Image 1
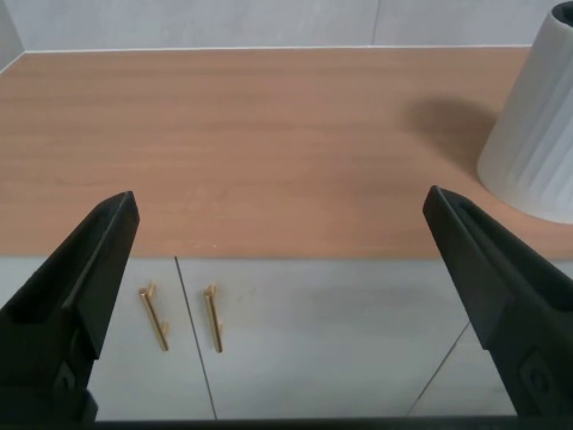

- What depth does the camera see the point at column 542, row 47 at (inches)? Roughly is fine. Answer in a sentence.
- The camera depth at the point at column 542, row 47 is 16 inches.
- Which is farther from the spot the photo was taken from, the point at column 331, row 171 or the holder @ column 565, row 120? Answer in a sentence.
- Comparing the point at column 331, row 171 with the holder @ column 565, row 120, the object at greater depth is the point at column 331, row 171.
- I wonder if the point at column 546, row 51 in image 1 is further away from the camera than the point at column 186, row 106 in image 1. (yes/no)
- no
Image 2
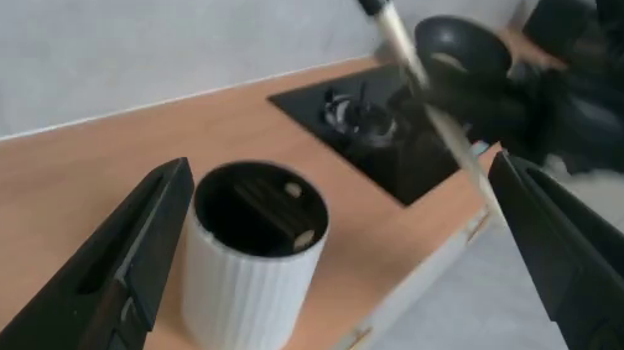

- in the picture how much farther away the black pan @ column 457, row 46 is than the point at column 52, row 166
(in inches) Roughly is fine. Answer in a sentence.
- In this image, the black pan @ column 457, row 46 is behind the point at column 52, row 166 by roughly 22 inches.
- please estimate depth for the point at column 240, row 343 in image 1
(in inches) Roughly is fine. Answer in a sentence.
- The distance between the lens and the point at column 240, row 343 in image 1 is 24 inches.
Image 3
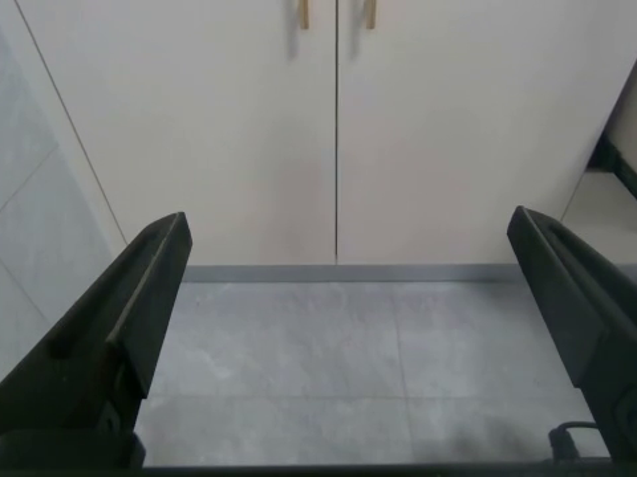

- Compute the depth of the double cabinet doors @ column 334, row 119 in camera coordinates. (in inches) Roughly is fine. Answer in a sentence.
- From the look of it, the double cabinet doors @ column 334, row 119 are 25 inches from the camera.
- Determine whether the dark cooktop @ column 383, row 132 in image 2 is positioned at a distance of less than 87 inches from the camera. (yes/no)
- yes
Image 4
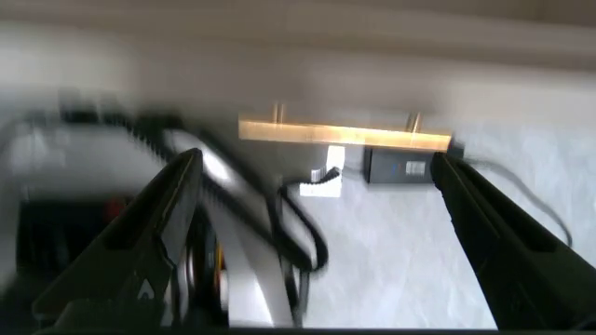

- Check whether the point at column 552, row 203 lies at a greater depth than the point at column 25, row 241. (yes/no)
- yes
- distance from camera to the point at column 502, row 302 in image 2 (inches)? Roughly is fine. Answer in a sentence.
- The depth of the point at column 502, row 302 in image 2 is 67 inches.
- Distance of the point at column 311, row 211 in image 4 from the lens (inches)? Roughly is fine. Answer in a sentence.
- The camera is separated from the point at column 311, row 211 in image 4 by 30 inches.
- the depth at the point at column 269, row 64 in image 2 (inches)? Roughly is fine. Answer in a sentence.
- The point at column 269, row 64 in image 2 lies at roughly 39 inches from the camera.
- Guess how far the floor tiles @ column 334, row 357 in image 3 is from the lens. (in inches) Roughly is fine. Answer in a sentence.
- The camera depth at the floor tiles @ column 334, row 357 in image 3 is 34 inches.
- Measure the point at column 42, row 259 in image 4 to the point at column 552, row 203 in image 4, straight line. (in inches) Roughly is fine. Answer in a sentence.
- The segment joining the point at column 42, row 259 in image 4 and the point at column 552, row 203 in image 4 has a length of 44 inches.
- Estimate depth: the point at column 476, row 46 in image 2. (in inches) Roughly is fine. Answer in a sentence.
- Along the camera's viewing axis, the point at column 476, row 46 in image 2 is 46 inches out.
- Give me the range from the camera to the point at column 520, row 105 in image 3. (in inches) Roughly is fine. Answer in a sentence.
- In camera coordinates, the point at column 520, row 105 in image 3 has a depth of 25 inches.
